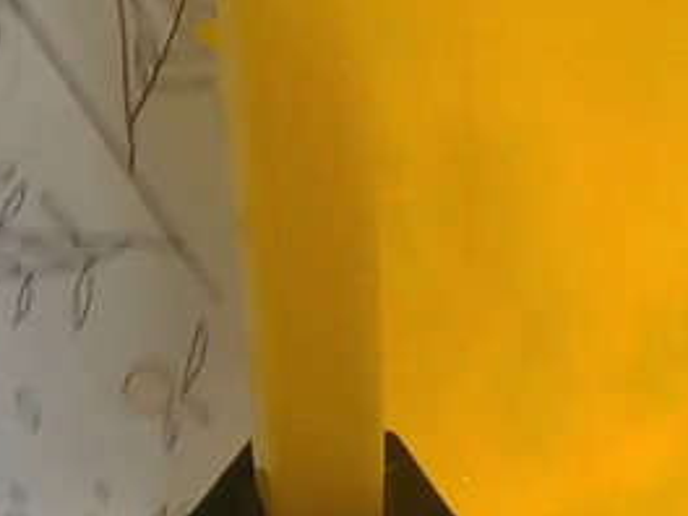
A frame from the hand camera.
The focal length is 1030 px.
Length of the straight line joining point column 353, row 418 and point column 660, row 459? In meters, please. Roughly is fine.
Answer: I'd say 0.10 m.
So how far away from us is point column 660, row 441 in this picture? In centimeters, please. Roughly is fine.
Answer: The camera is 20 cm from point column 660, row 441.
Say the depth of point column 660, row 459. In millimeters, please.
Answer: Point column 660, row 459 sits about 197 mm away.
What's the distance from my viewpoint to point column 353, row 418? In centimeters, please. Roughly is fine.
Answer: Around 12 cm.
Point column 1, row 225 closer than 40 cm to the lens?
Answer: yep
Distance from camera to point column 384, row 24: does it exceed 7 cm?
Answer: yep
